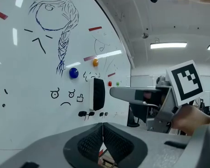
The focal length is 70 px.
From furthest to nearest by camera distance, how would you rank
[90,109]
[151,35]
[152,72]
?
[152,72] > [151,35] > [90,109]

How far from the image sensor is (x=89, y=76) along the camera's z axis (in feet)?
0.791

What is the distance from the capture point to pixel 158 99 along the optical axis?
0.108 metres

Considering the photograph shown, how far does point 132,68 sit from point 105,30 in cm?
307.7

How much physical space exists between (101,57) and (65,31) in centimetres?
18.7

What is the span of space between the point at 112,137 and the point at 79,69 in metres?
0.193

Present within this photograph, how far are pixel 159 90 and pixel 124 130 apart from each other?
0.301 feet

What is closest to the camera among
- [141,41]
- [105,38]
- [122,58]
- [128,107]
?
[105,38]

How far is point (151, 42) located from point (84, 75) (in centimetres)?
300.6

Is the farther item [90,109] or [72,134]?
[90,109]

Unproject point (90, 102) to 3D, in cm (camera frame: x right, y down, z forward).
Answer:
(-5.2, 6.8, 23.8)

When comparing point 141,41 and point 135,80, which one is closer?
point 141,41

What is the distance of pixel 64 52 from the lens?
159 millimetres

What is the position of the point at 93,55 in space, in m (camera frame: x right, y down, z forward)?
(-0.044, -0.115, 0.266)

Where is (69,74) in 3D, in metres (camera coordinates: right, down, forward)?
(-0.091, -0.027, 0.168)

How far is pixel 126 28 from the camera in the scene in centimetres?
204.4

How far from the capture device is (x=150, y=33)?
1915mm

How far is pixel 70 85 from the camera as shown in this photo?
0.576 ft

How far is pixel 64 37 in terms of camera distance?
0.510ft

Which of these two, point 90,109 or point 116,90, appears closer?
point 116,90

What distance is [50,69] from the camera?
128 millimetres

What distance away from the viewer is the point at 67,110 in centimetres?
16.2

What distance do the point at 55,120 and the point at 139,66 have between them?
3.497 metres
